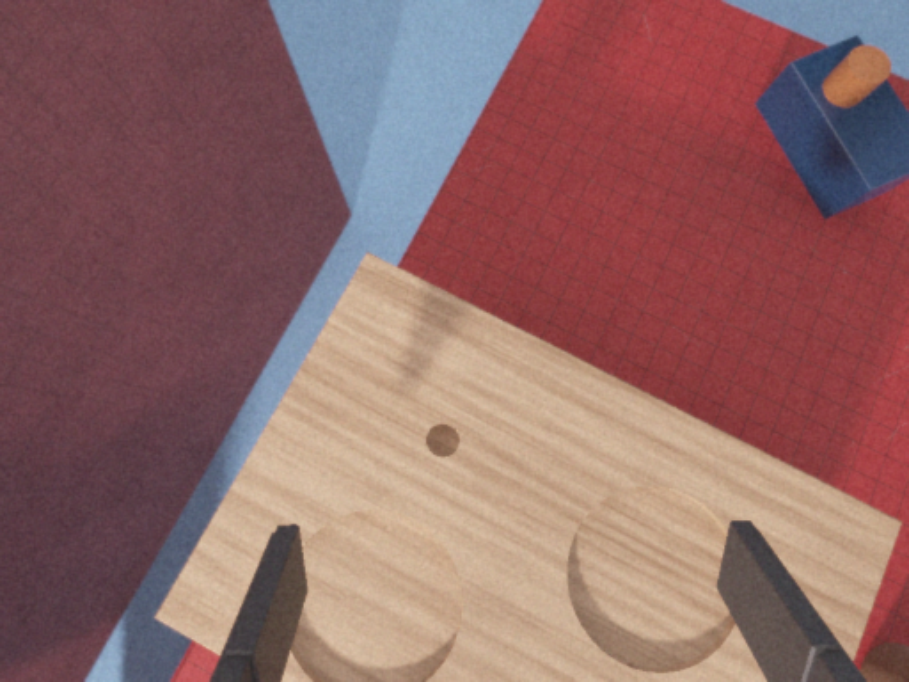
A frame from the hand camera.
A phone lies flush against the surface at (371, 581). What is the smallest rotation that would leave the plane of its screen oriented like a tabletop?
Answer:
Around 0 deg
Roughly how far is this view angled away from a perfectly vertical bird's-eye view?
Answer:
Around 12 deg
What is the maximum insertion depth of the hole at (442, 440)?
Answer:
Around 0.7 cm
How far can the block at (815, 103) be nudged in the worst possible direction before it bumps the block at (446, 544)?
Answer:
Around 12.9 cm
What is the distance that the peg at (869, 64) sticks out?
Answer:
Around 1.6 cm
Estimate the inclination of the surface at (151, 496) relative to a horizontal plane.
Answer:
Around 90 deg
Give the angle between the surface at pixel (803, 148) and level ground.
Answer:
Around 90 deg
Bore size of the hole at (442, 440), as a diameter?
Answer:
Around 1.1 cm
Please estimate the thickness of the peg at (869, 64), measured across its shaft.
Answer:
Around 1.7 cm
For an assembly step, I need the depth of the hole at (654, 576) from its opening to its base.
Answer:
Around 0.4 cm
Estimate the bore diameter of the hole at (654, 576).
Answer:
Around 5.4 cm
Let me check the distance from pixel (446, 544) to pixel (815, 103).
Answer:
Around 23.8 cm
